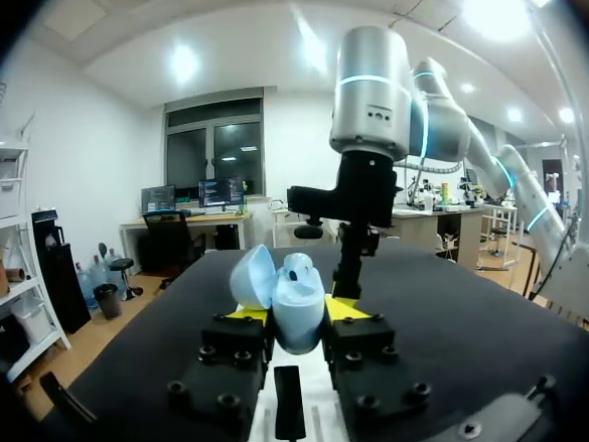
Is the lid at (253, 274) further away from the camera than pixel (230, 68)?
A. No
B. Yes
A.
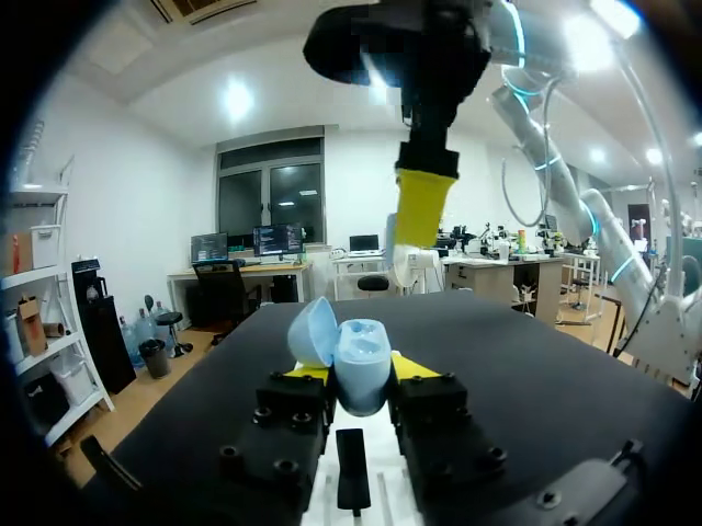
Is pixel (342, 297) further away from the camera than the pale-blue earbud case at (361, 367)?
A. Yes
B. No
A.
